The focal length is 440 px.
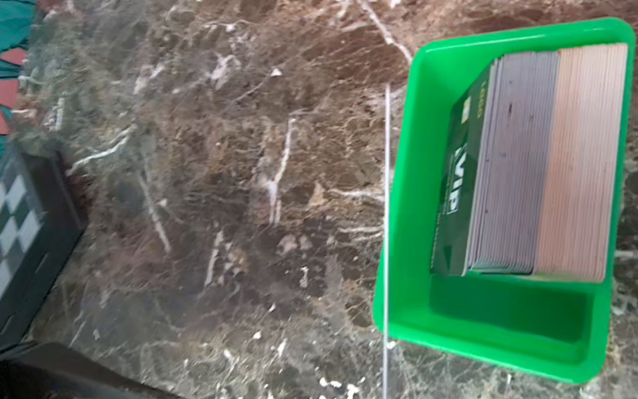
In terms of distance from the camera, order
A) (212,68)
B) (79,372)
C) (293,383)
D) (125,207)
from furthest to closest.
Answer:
(125,207) > (212,68) > (293,383) > (79,372)

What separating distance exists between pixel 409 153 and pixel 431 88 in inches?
1.40

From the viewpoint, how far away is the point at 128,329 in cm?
38.0

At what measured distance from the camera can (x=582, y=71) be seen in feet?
0.524

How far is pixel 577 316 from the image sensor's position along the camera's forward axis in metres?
0.178

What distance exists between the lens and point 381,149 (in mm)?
263

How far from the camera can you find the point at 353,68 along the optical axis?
289 mm

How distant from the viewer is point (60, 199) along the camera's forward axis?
18.44 inches

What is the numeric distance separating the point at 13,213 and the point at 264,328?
0.316 m

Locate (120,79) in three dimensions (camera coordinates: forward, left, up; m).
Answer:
(0.475, 0.192, 0.109)

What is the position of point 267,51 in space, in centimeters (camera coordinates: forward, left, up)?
(34.6, 3.6, 10.3)

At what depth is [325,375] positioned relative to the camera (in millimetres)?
254

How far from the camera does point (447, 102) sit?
0.223 meters

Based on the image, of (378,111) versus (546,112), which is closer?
(546,112)

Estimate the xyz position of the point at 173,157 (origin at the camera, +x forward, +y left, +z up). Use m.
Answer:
(0.392, 0.118, 0.032)

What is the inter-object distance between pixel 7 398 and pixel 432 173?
0.663ft

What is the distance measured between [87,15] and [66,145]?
144mm

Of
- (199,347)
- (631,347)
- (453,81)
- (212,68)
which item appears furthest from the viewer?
(212,68)

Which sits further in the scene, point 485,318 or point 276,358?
point 276,358

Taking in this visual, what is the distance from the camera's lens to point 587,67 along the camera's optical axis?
0.520 feet

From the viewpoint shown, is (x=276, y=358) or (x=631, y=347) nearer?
(x=631, y=347)

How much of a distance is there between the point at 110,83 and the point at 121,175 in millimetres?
105

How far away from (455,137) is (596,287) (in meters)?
0.096
